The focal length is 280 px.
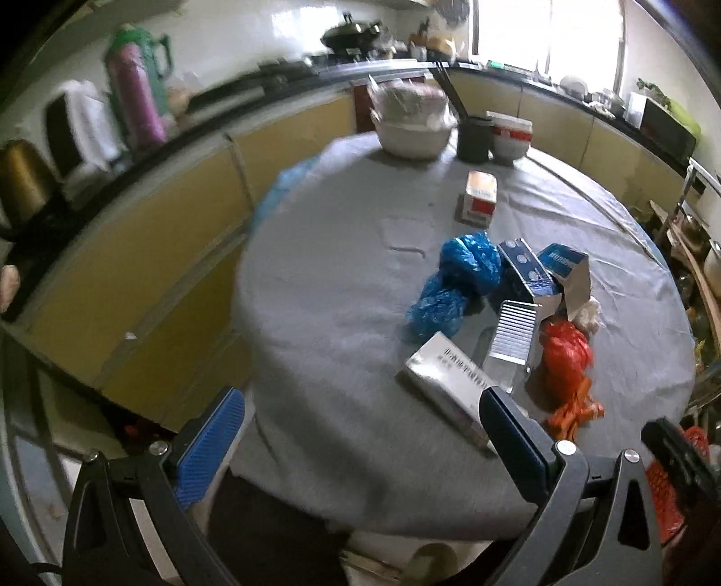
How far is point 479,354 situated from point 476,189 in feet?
0.838

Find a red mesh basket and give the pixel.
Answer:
(663, 487)

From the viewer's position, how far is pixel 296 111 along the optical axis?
0.528 metres

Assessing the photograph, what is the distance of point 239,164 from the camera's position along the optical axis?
488 mm

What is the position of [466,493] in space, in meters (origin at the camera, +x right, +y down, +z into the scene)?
(0.093, 0.162, 0.189)

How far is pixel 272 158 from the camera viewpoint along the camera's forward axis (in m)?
0.553

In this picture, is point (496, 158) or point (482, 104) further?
point (482, 104)

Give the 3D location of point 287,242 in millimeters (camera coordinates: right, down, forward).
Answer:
(-104, -95, 380)

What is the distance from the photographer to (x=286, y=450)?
0.240 metres

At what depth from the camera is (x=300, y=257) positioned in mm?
361

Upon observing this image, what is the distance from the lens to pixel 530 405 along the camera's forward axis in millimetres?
228

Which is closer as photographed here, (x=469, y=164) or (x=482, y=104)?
(x=469, y=164)

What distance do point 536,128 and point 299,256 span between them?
61.44 inches

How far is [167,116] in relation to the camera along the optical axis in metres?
0.396

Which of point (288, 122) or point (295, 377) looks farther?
point (288, 122)

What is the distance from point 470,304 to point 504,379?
10.2cm

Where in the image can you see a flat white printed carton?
(451,383)

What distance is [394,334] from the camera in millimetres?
287

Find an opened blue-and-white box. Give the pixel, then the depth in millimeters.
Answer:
(566, 275), 230 millimeters

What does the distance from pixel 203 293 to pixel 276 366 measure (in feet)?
1.306

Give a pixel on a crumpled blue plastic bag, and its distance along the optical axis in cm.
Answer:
(455, 282), 28.6 cm
